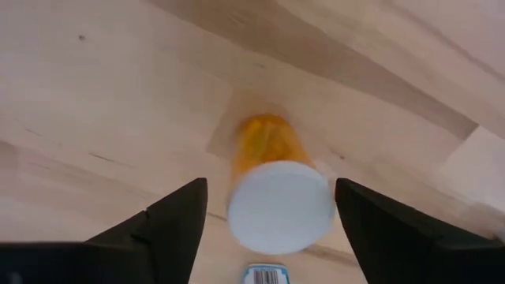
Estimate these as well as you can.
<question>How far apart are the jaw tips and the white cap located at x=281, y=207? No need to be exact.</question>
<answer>Estimated at 1 centimeter.</answer>
